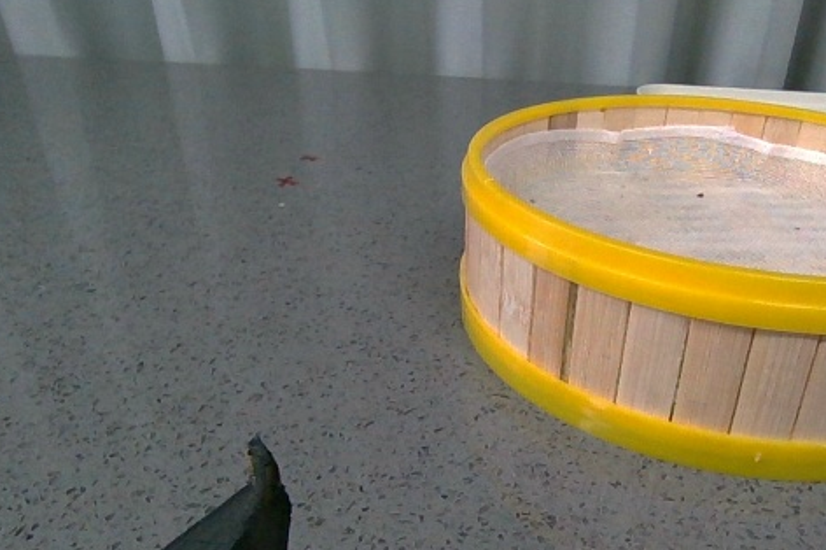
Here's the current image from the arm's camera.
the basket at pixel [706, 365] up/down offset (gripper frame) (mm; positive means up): -35
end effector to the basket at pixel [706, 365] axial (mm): 95
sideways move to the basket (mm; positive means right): 48
